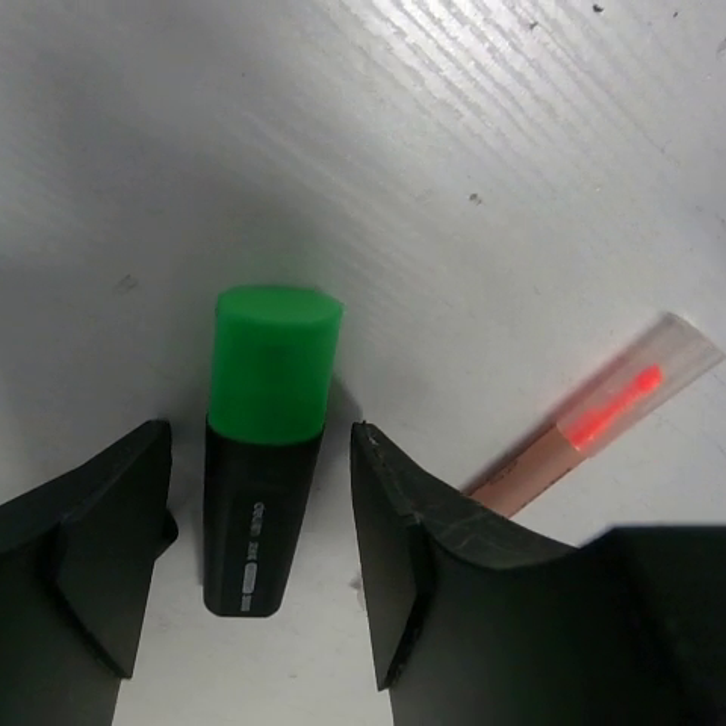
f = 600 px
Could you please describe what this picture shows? A black highlighter-like pen with a green cap lies between two dark gripper fingers, with a slim tube with a clear end and a bright reddish tip inside it lying to the right.
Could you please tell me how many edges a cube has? A cube has twelve edges.
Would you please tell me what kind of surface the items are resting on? They are resting on a pale, whitish-grey surface with a few small dark specks.
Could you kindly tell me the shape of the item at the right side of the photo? It is long, slim and straight, like a narrow tube.
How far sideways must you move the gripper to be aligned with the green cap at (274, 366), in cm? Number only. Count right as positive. 0.4
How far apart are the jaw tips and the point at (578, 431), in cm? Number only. 8.0
